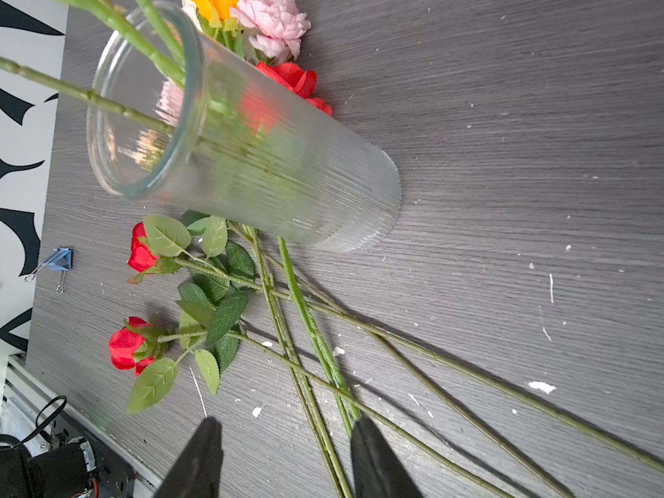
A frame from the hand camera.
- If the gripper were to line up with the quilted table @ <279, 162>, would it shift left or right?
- This photo doesn't show any quilted table.
